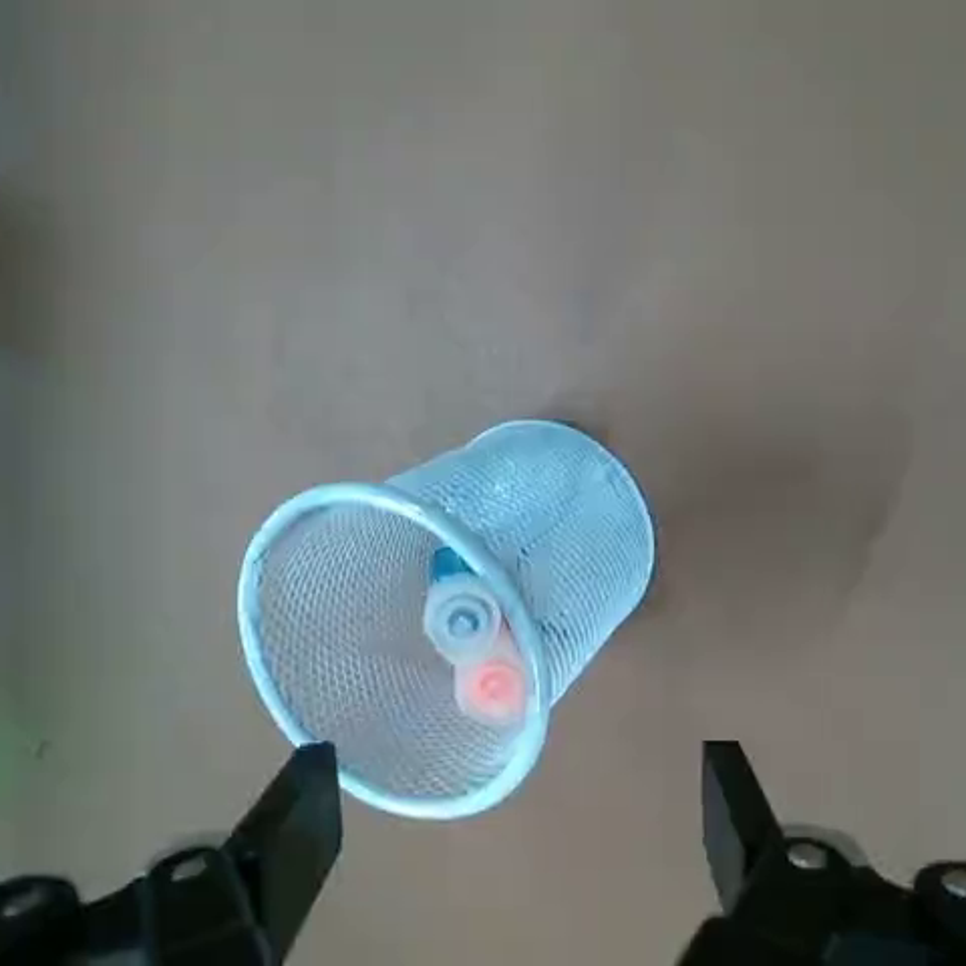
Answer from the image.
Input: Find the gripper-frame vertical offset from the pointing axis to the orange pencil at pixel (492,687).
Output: 0.3 centimetres up
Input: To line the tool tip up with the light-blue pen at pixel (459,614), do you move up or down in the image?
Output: up
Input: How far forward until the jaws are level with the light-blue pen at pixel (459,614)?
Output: about 3.3 centimetres
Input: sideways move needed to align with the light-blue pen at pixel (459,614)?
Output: 1.7 centimetres to the left
